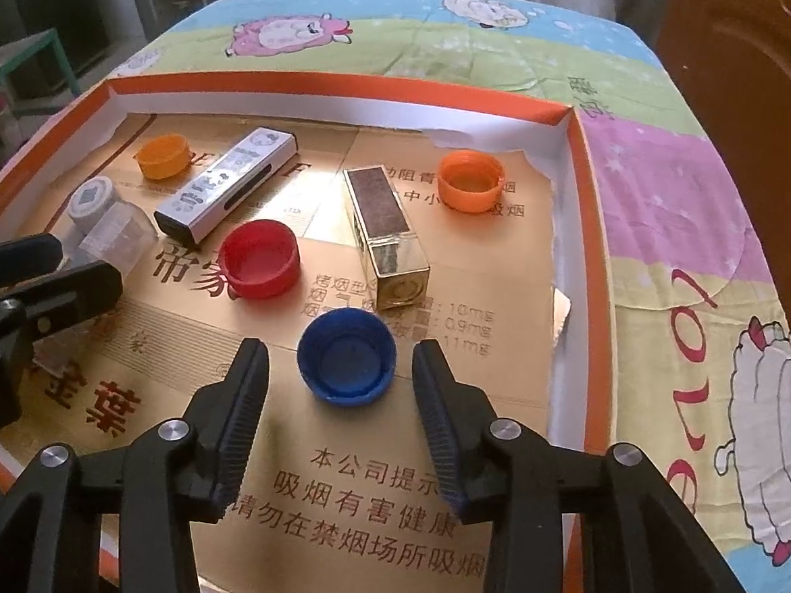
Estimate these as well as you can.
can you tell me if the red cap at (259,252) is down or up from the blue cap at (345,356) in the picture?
up

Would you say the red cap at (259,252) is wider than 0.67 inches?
yes

